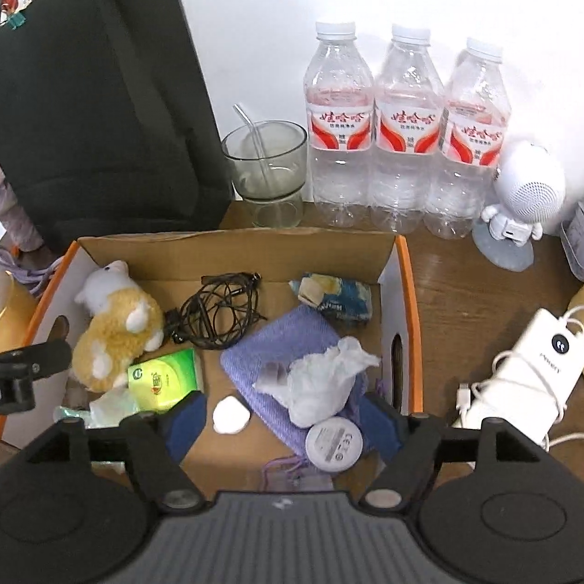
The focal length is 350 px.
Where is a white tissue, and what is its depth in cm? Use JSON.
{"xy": [315, 388], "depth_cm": 23.7}
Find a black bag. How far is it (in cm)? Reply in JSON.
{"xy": [89, 101], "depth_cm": 21.2}
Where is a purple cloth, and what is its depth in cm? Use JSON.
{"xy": [302, 333], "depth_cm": 29.6}
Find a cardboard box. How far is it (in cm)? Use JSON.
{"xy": [169, 266], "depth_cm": 33.5}
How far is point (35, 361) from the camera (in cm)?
14.8
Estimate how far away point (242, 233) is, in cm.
28.8
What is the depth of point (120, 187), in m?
0.295
